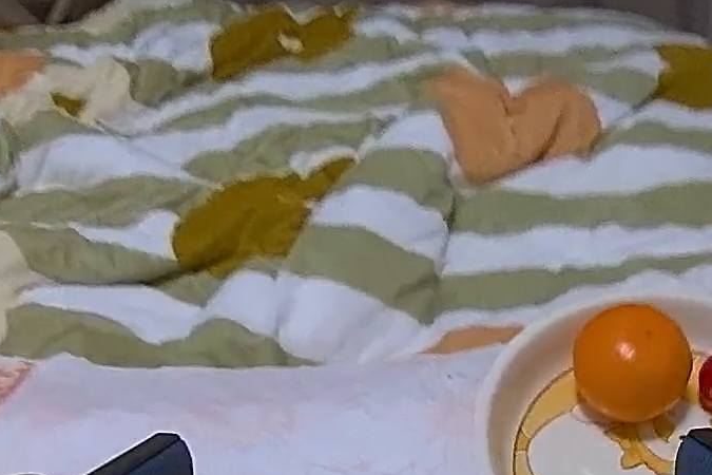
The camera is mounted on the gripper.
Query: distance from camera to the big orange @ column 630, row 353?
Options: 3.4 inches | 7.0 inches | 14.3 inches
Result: 14.3 inches
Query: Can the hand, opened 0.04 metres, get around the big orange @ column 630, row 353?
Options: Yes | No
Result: No
